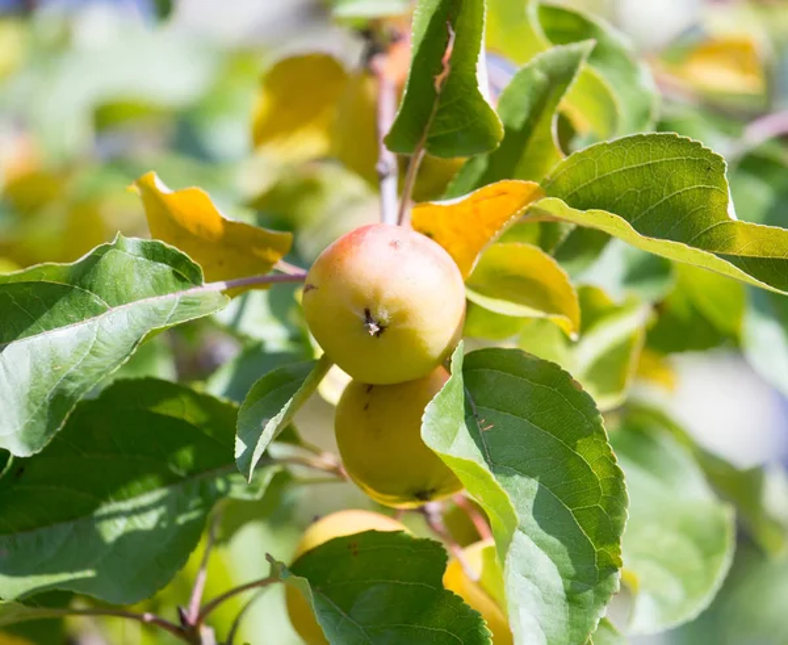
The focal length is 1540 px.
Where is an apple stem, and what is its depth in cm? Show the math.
Position in the image: (381, 134)
Opposite edges: (381, 53), (389, 223)
Apparent size = sqrt((389 - 381)^2 + (223 - 53)^2) = 170 px
True size: about 4.3 cm
Distance = focal length * true size / apparent size = 1540 * 4.3 / 170 = 39.0 cm
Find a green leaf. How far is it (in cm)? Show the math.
Position in the image: (669, 528)
Opposite edges: (650, 421), (684, 620)
Apparent size = sqrt((684 - 650)^2 + (620 - 421)^2) = 202 px
True size: about 5.3 cm
Distance = focal length * true size / apparent size = 1540 * 5.3 / 202 = 40.4 cm
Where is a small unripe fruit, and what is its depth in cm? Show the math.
Position in the image: (385, 304)
Opposite edges: (311, 267), (457, 340)
Apparent size = sqrt((457 - 311)^2 + (340 - 267)^2) = 163 px
True size: about 3.1 cm
Distance = focal length * true size / apparent size = 1540 * 3.1 / 163 = 29.3 cm
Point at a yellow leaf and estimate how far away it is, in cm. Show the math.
Position in the image: (209, 231)
Opposite edges: (134, 187), (272, 266)
Apparent size = sqrt((272 - 134)^2 + (266 - 187)^2) = 159 px
True size: about 3.4 cm
Distance = focal length * true size / apparent size = 1540 * 3.4 / 159 = 32.9 cm
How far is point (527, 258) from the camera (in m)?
0.33
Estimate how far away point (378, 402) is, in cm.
31.0
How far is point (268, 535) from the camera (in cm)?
48.9
